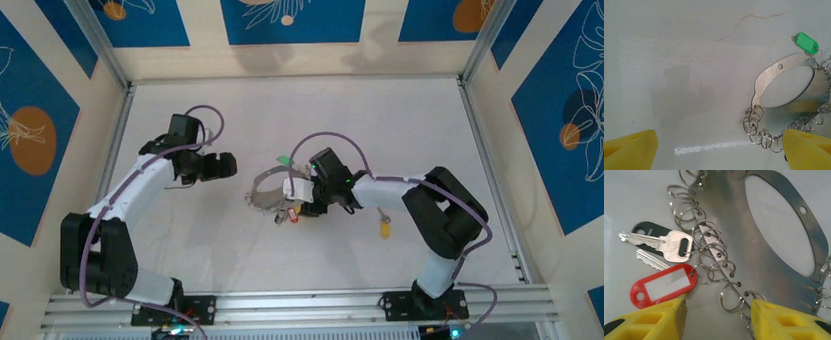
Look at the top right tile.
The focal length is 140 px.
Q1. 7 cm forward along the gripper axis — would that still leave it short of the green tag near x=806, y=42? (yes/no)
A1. yes

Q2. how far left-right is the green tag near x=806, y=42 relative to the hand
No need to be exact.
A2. 14 cm right, more or less.

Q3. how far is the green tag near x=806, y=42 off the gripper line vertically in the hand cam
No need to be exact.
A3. Go 4 cm up.

